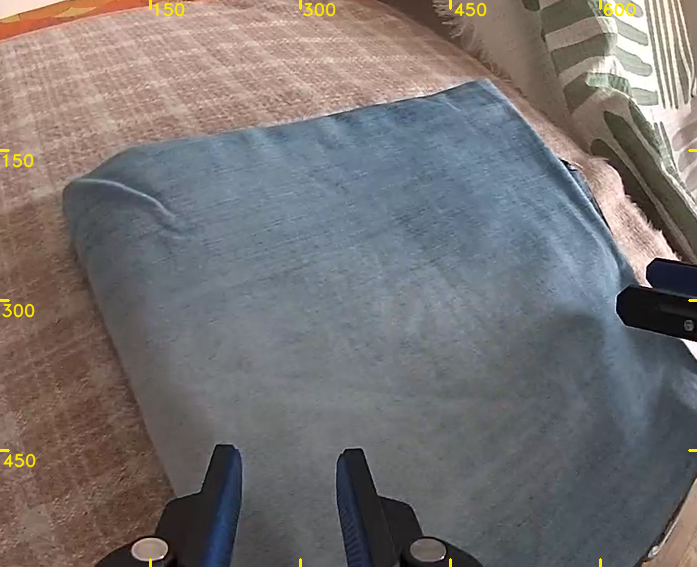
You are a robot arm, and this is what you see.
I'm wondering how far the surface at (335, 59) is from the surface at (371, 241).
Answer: About 10.0 inches.
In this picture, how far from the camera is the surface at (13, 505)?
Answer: About 4.8 inches.
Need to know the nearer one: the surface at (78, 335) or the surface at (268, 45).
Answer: The surface at (78, 335).
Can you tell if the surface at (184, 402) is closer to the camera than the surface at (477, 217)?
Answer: Yes.
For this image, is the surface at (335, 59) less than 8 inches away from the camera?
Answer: No.
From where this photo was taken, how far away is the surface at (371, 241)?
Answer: About 7.5 inches.
